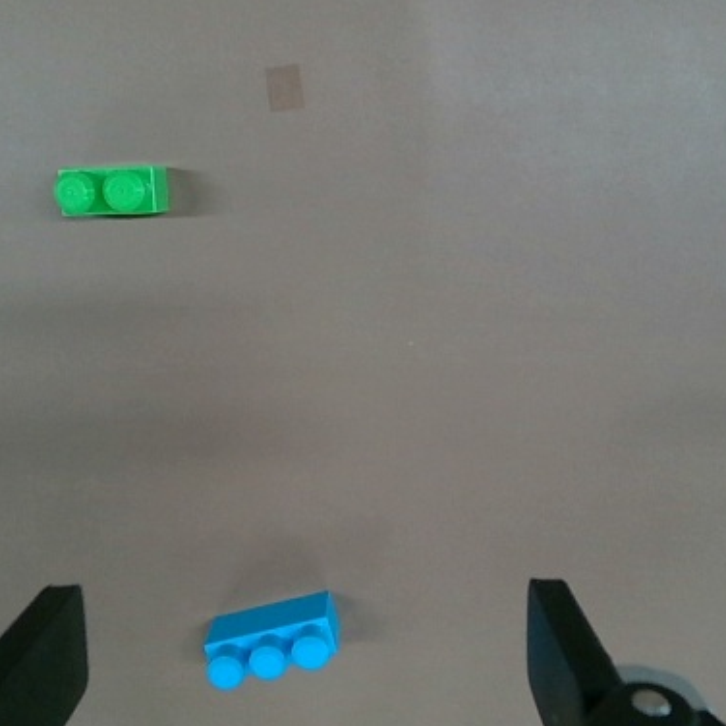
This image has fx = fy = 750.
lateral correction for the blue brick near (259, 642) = left
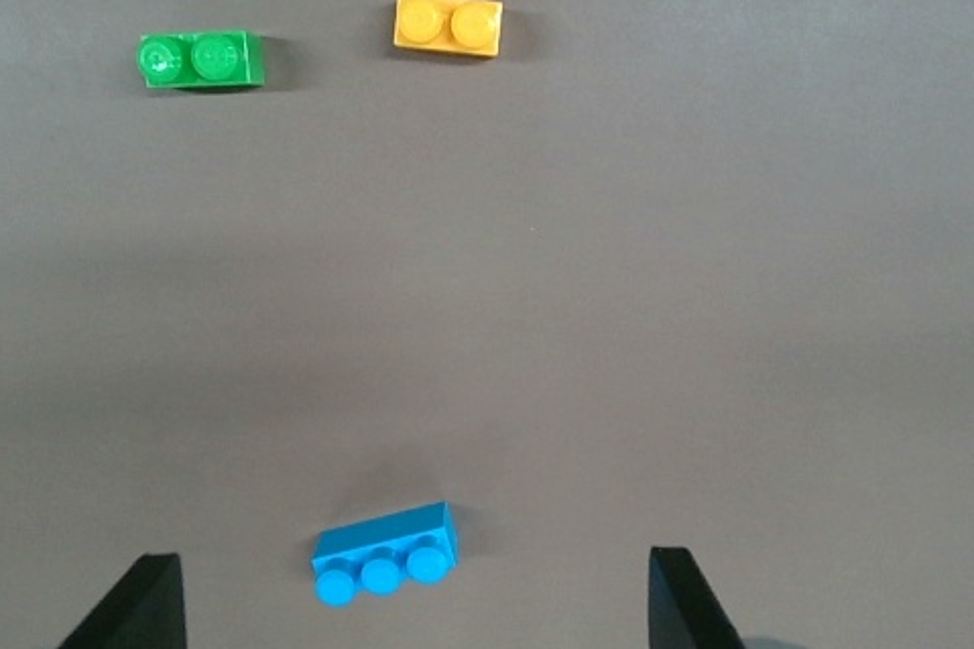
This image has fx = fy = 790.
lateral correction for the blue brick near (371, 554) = left
